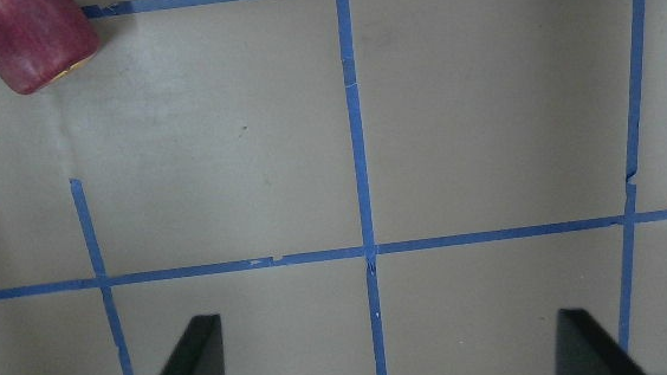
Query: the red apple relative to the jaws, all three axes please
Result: 0.231 metres to the left; 0.099 metres up; 0.231 metres forward
